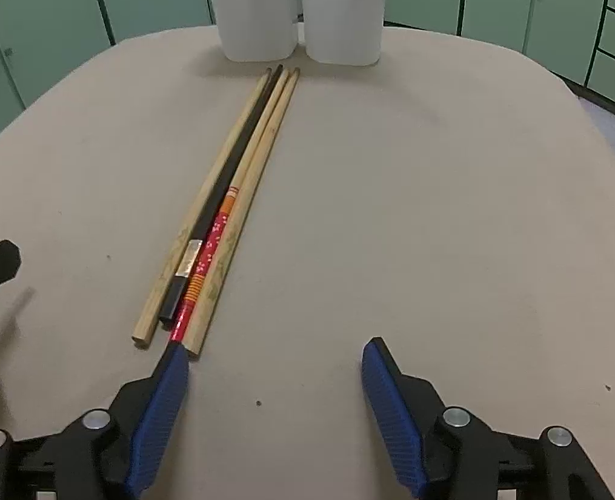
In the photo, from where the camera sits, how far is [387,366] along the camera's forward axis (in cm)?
9.9

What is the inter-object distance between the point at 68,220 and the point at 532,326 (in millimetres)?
238

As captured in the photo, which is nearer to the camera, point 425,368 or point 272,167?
point 425,368

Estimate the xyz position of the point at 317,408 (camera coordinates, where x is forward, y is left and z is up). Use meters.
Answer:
(0.116, -0.004, -0.053)

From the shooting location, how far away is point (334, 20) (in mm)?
254

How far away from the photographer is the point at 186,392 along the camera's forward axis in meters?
0.119

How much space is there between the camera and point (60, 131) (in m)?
0.253

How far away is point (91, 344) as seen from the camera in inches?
5.15

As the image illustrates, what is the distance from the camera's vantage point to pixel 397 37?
0.340 metres

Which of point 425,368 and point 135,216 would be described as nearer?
point 425,368

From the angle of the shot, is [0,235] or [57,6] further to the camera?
[57,6]

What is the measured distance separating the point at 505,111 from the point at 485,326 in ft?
0.622

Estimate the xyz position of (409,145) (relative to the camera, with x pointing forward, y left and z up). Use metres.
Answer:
(0.209, -0.061, 0.062)

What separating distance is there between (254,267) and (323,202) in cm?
4.8

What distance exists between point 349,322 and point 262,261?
0.046 meters

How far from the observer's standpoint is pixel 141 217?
17.7 cm

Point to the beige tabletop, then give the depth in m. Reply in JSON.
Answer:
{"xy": [427, 213], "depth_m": 0.172}

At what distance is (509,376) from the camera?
0.388 feet
